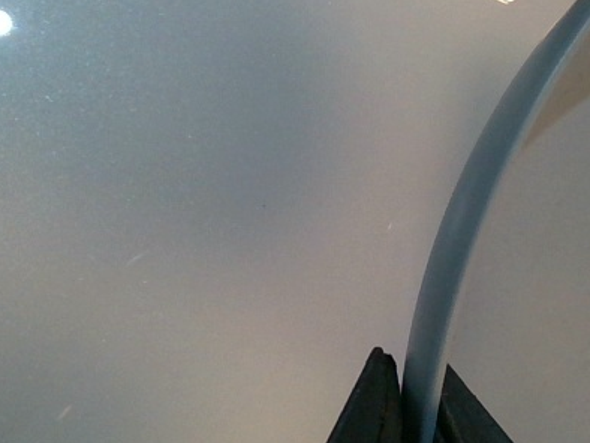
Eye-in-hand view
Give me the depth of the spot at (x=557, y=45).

8.4cm

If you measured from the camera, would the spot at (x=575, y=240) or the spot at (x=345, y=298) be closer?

the spot at (x=575, y=240)

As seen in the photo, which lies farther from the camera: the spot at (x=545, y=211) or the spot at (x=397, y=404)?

the spot at (x=545, y=211)

